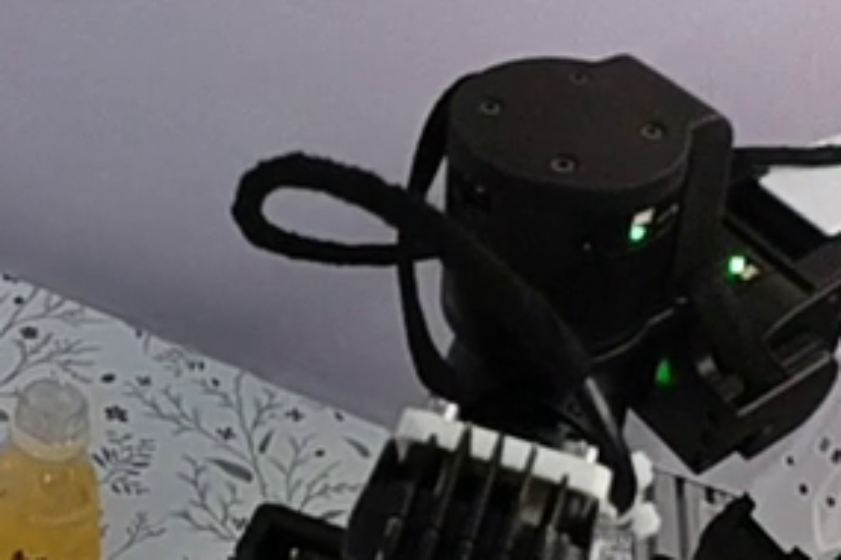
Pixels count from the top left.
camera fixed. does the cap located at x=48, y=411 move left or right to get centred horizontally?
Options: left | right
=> right
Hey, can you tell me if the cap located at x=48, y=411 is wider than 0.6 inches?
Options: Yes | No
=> Yes
